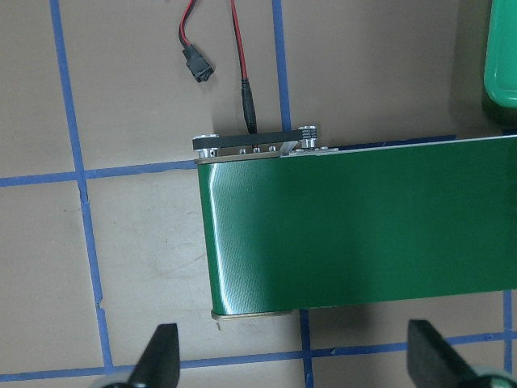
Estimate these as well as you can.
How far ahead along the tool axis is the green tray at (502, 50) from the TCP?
0.268m

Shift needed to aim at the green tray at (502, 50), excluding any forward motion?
0.247m right, then 0.185m up

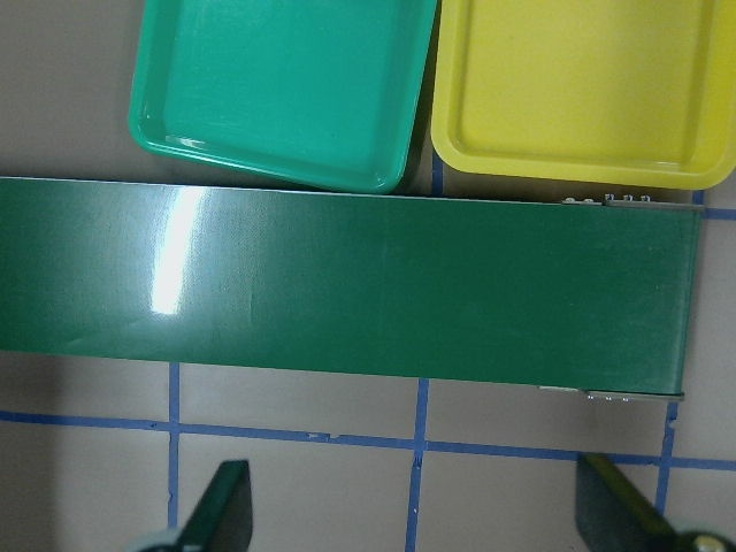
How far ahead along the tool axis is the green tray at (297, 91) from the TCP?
0.355m

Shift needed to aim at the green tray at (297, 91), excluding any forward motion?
0.080m left, then 0.190m up

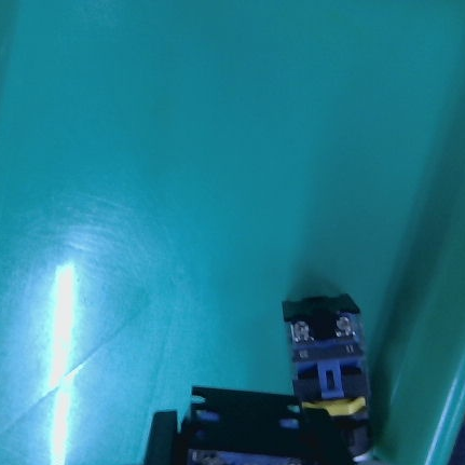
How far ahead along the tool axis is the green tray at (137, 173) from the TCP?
0.080m

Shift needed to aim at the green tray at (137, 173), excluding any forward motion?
0.042m left, then 0.089m up

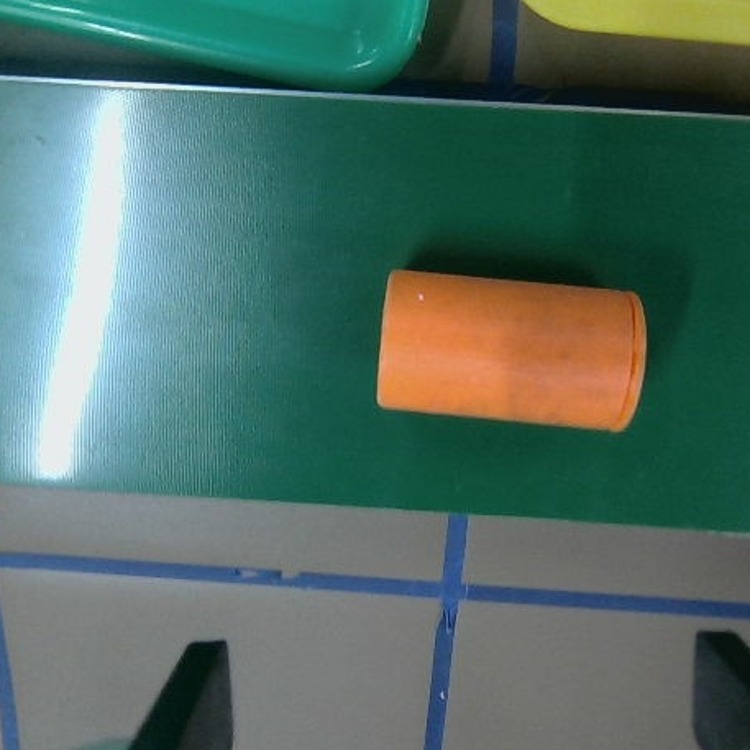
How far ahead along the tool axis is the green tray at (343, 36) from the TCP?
0.153m

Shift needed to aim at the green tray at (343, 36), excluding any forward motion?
0.034m left, then 0.173m up

